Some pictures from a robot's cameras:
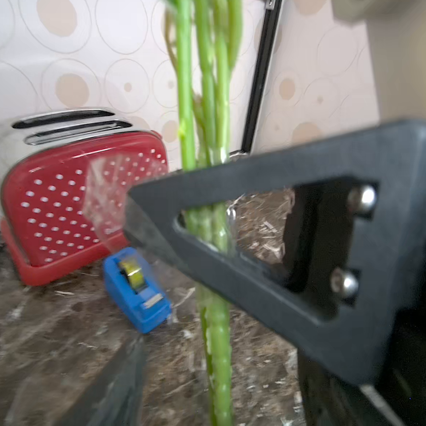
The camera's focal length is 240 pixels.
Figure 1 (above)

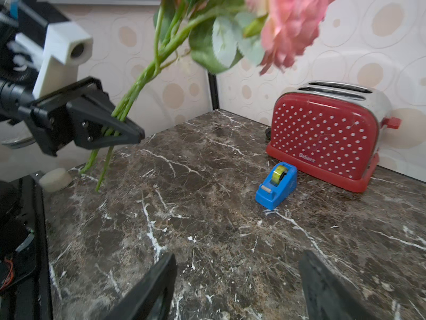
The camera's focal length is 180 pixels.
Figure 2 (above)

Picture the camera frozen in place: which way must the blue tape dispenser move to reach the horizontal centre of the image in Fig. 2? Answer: left
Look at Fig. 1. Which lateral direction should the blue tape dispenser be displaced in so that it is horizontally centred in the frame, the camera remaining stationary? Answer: right
